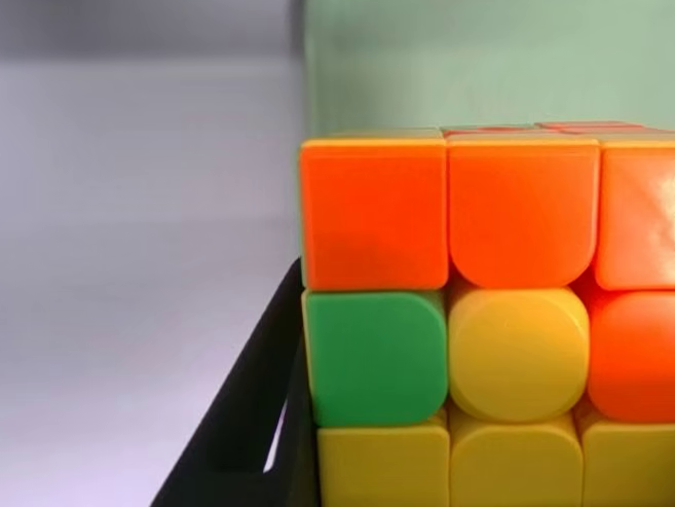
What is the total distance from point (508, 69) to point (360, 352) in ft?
0.57

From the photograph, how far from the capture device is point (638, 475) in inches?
3.64

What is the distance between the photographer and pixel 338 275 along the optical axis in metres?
0.09

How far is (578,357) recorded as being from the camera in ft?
0.29

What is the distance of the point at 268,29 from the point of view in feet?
0.81

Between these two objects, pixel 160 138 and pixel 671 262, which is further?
pixel 160 138

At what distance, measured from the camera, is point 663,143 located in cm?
8.2

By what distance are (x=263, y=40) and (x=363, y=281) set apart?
0.17 metres

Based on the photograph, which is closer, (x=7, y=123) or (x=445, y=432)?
(x=445, y=432)

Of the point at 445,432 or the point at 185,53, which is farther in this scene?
the point at 185,53

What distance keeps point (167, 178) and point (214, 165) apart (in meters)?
0.02

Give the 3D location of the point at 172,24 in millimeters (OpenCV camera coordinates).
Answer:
(-56, -80, 248)

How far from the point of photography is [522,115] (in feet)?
0.77

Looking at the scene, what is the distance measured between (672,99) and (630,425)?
0.593 feet

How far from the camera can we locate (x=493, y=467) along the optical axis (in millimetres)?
95

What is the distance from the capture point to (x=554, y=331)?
89 mm

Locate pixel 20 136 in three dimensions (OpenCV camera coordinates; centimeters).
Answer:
(-10.8, -4.0, 25.2)

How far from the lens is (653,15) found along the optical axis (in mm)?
232

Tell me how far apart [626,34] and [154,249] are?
0.614ft

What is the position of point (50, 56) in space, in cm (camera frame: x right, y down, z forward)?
(-9.7, -6.8, 25.1)
